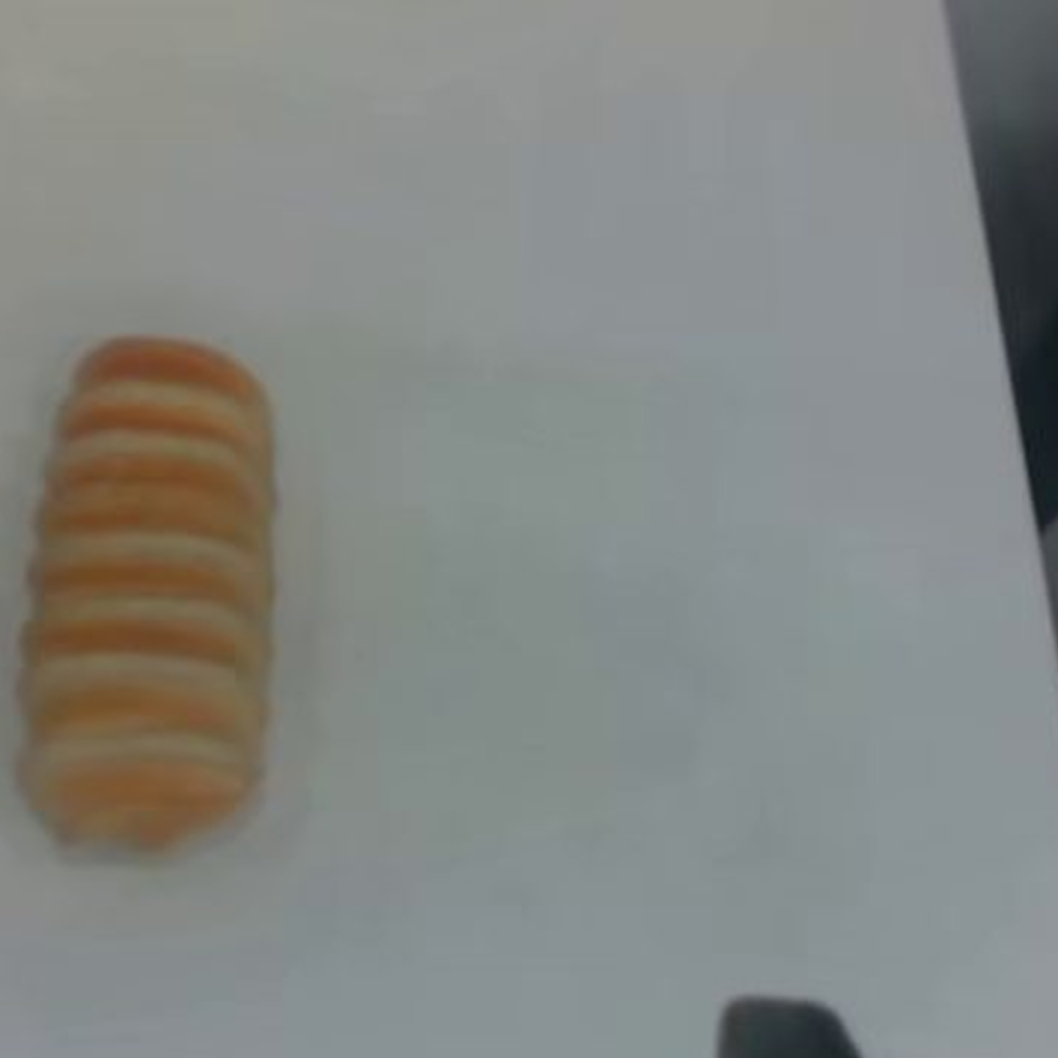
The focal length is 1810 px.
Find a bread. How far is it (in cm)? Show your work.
Pixel: (144, 636)
Endpoints: (146, 341), (146, 847)
Size in pixels = 847 − 341 = 506 px
Physical size ≈ 13.9 cm
Distance = focal length × physical size / size in pixels = 1810 × 13.9 / 506 = 49.7 cm
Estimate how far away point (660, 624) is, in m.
0.529
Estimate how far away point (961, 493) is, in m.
0.570
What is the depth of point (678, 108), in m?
0.615
